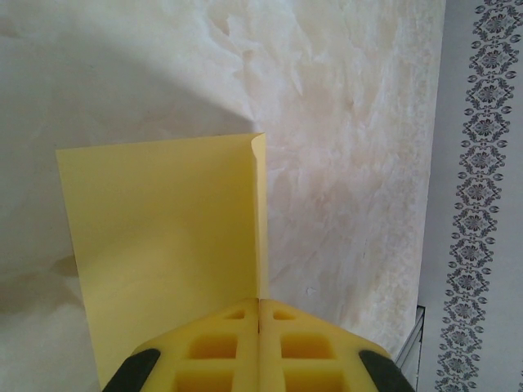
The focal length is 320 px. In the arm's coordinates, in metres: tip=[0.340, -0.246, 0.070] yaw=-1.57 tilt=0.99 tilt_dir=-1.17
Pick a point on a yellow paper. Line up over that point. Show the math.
Yellow paper: at (167, 216)
Going straight down, the gripper lands at: (148, 277)
Gap right in the picture ≈ 0.010 m
Gap up in the picture ≈ 0.023 m
Picture right, in the arm's axes = (cos(yaw), sin(yaw)) = (cos(-1.57), sin(-1.57)) = (0.001, -1.000)
Picture up, in the arm's axes = (-sin(yaw), cos(yaw)) = (1.000, 0.001)
Move = gap right * picture right + gap up * picture up = 0.010 * (0.001, -1.000) + 0.023 * (1.000, 0.001) = (0.023, -0.010) m
New position = tip + move = (0.340, -0.246) + (0.023, -0.010) = (0.363, -0.256) m
Length of the move = sqrt(0.023^2 + (-0.010)^2) = 0.025 m
Lined up before the move (within 0.02 m)? 0.025 >= 0.02, so no
